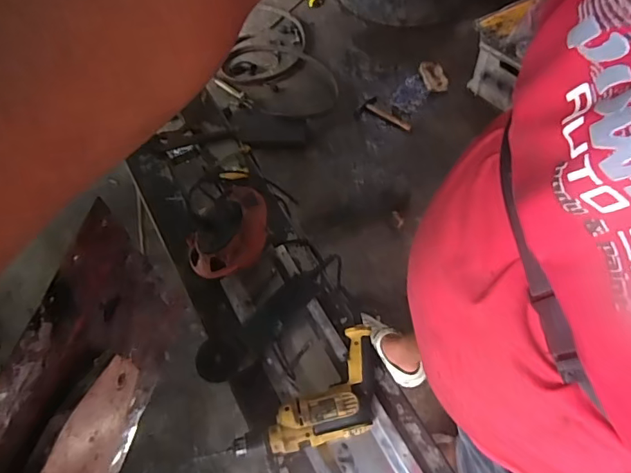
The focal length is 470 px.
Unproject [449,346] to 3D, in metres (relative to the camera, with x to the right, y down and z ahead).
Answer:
(0.099, 0.081, 0.346)

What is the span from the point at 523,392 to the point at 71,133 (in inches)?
11.17

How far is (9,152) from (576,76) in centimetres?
23.7

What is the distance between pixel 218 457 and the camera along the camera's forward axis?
1300mm

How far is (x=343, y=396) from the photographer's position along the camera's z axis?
80.3cm

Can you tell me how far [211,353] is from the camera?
84.2 cm

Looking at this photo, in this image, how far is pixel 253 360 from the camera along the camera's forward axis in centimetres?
86.6

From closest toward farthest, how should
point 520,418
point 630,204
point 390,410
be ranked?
point 630,204, point 520,418, point 390,410

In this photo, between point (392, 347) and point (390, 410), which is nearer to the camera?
point (390, 410)

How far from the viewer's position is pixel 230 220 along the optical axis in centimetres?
98.5

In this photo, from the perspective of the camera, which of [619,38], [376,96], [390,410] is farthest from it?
[376,96]

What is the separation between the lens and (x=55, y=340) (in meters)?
0.29

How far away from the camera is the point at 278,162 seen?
167.3 centimetres

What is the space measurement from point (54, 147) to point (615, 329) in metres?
0.26

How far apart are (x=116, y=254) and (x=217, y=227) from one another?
647mm

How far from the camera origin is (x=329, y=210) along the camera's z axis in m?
1.59

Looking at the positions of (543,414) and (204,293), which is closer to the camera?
(543,414)

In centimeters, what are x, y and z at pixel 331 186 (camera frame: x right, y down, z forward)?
(5.7, -17.4, 165.4)

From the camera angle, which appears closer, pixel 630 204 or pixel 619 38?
pixel 619 38

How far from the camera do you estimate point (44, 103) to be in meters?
0.15

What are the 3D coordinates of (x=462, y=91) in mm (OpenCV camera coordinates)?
(595, -587, 1901)

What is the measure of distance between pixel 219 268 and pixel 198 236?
0.295 ft

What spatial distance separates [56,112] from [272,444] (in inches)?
29.11
